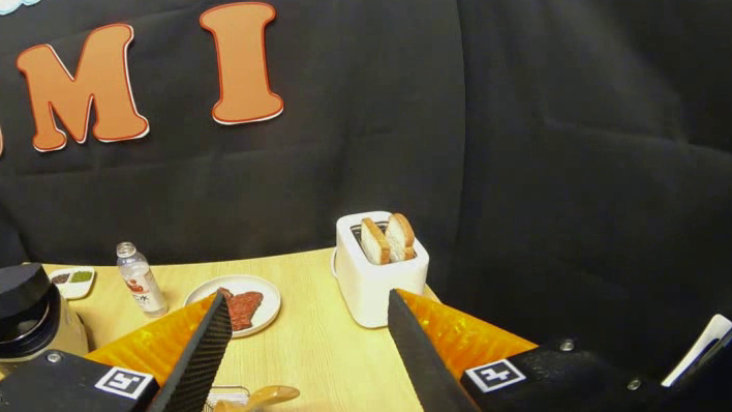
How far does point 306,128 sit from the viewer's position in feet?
2.43

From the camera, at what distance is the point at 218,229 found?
78.8 centimetres

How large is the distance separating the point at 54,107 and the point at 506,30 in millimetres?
1135

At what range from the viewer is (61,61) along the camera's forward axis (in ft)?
1.46

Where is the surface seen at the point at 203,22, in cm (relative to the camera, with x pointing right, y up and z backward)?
(-34.5, 44.9, -54.3)

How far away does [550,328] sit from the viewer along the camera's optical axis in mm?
715

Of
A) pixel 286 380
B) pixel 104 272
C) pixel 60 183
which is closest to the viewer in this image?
pixel 286 380

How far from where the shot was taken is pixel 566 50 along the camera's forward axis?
20.86 inches

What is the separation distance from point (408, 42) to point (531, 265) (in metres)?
0.70

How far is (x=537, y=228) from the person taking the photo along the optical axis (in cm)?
72.8

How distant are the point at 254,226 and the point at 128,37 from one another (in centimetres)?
61.9

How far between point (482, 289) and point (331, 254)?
18.91 inches

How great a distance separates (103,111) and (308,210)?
23.29 inches

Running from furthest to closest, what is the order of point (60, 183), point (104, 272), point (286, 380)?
point (104, 272) > point (60, 183) > point (286, 380)

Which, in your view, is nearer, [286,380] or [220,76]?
[286,380]

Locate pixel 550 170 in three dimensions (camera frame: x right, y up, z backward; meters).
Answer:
(0.426, 0.070, -0.665)

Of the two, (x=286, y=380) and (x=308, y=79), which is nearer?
(x=286, y=380)

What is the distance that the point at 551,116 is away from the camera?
0.62 meters

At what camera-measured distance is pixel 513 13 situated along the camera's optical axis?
0.59 m

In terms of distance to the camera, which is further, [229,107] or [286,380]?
[229,107]

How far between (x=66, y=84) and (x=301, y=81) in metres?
0.59

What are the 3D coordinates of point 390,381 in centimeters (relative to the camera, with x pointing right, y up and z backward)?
(5.0, -30.3, -43.4)

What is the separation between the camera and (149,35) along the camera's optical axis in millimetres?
509
